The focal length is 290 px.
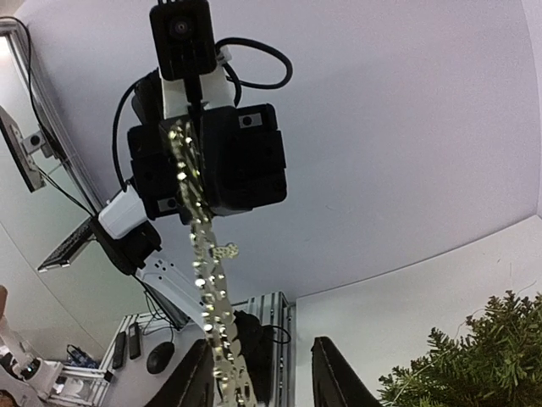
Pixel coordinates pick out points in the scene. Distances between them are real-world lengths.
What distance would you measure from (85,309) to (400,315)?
1636mm

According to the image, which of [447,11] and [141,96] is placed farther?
[447,11]

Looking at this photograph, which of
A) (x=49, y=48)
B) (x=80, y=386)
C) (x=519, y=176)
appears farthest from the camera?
(x=80, y=386)

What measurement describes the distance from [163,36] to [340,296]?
0.658 m

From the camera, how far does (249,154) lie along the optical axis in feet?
0.620

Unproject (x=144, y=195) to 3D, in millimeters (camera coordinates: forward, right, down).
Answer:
(189, -83, -6)

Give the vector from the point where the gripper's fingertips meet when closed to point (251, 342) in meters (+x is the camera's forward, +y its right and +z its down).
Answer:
(0.414, -0.025, 0.208)

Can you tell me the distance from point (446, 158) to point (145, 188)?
57.2 cm

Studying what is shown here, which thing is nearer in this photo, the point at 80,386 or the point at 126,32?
the point at 126,32

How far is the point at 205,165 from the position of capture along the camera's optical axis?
4.52 inches

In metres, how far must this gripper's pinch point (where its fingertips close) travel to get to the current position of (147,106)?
0.232

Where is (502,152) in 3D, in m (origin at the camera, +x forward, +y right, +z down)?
(0.497, 0.532, -0.116)

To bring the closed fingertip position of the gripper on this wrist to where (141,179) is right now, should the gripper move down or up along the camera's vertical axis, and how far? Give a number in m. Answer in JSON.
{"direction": "up", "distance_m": 0.069}

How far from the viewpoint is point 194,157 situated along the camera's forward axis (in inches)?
4.72

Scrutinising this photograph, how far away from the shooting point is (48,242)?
1.161 meters

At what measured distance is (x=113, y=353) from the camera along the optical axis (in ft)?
2.452

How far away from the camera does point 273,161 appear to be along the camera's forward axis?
0.640 ft

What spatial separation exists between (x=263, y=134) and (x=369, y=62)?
15.06 inches

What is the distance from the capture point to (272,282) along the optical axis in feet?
2.312

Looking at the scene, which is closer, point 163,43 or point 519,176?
point 163,43

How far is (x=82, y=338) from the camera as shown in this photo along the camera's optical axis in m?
1.563

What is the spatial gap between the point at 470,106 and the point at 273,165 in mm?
517

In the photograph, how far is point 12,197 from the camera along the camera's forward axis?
1069mm

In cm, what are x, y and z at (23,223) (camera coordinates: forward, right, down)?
(113.1, -123.6, 9.8)

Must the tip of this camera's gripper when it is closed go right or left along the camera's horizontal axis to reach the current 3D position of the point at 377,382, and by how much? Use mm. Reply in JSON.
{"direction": "right", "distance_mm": 205}

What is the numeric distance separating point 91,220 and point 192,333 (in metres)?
0.449

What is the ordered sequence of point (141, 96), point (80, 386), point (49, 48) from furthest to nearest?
point (80, 386) > point (49, 48) > point (141, 96)
